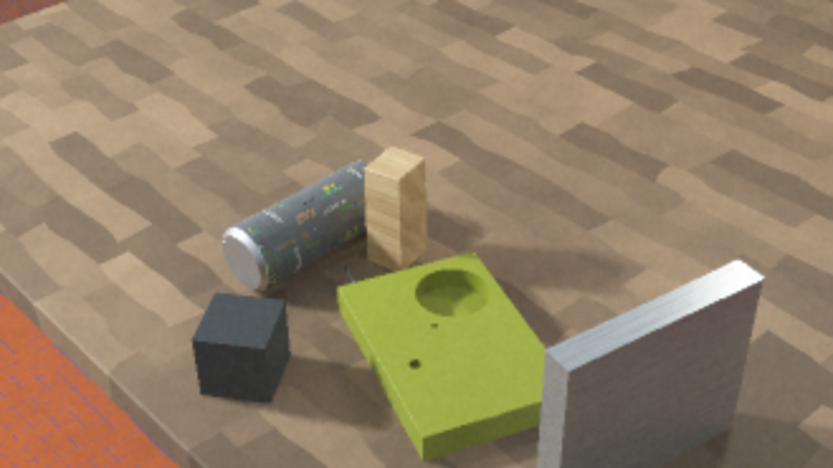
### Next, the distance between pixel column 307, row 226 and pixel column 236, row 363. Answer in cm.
14 cm

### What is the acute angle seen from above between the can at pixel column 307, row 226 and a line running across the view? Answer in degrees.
45°

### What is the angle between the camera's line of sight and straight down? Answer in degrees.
53°

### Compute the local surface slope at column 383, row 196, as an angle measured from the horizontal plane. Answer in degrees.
90°

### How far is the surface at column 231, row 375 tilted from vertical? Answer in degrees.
0°

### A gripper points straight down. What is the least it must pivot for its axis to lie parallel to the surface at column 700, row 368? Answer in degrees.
0°

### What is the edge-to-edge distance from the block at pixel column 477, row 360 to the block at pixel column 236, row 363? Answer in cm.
5 cm

